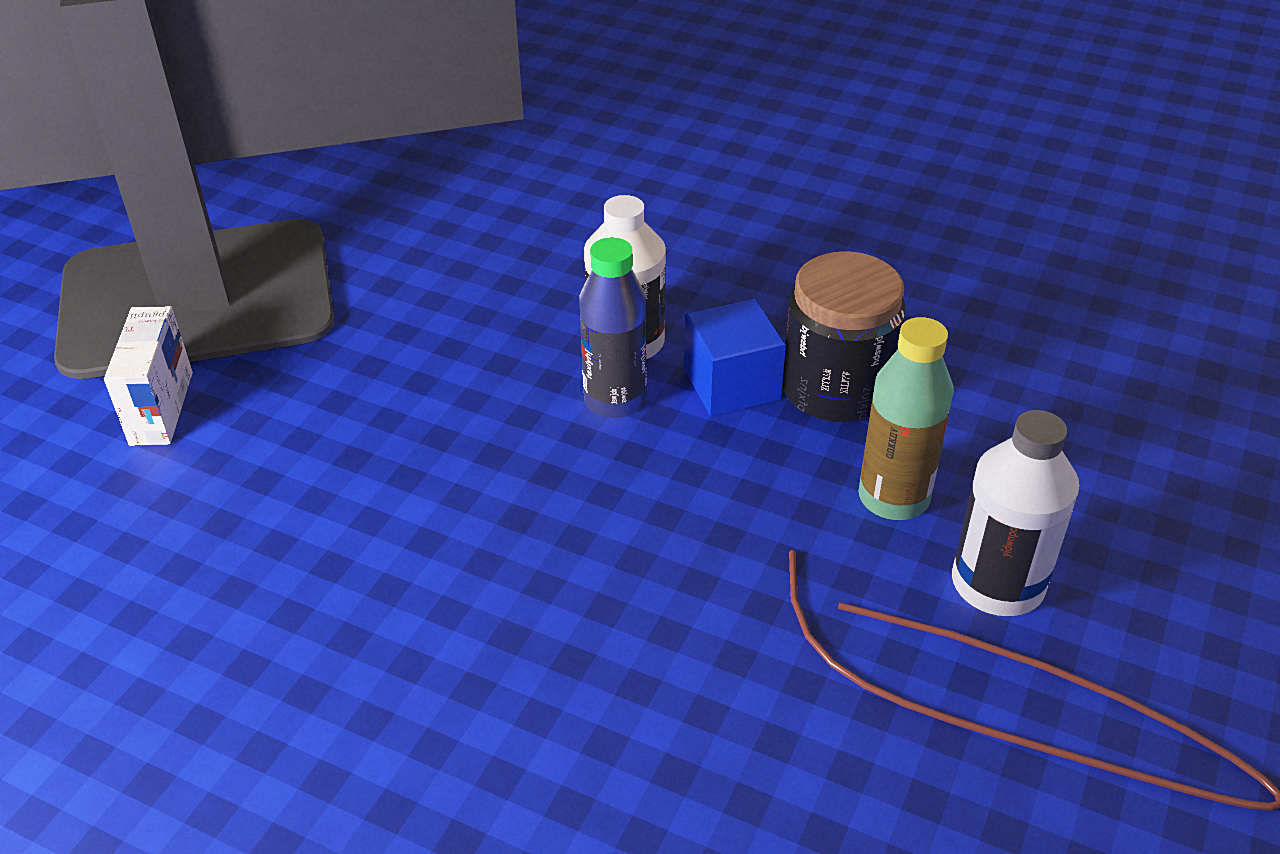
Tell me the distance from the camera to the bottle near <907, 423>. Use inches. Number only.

34.4

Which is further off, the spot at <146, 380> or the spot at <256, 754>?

spot at <146, 380>

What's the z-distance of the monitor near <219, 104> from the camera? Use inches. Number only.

39.8

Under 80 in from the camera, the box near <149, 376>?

Yes.

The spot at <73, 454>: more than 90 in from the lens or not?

No.

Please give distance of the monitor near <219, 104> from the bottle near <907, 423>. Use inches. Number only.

22.3

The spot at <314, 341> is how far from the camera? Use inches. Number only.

42.7

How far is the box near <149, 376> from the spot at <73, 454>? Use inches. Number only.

3.8

